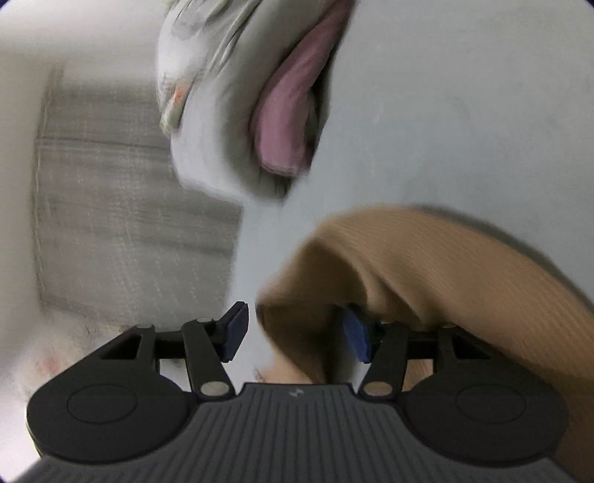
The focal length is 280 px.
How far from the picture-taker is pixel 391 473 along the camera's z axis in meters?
0.033

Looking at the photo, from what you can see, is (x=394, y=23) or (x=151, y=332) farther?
(x=394, y=23)

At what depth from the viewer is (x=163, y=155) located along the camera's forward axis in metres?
2.071

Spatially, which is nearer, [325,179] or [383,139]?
[383,139]

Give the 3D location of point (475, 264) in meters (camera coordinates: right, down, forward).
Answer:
(0.058, 0.007, 0.078)

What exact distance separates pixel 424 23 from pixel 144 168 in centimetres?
245.5

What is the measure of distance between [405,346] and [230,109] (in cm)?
39.3

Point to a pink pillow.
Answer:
(290, 112)

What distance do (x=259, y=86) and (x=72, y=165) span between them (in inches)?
102.60

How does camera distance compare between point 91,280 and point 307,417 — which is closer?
point 307,417

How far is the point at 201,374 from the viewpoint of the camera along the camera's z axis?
0.063 metres

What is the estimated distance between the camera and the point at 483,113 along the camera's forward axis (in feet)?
0.276

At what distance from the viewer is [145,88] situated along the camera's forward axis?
1.883 m

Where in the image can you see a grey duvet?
(208,141)

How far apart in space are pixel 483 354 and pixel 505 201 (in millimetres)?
52

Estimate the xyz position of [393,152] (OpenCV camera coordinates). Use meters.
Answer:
(0.057, -0.056, 0.154)

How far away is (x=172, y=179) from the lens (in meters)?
2.144

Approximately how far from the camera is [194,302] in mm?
2498

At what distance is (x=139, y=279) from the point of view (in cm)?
232.8
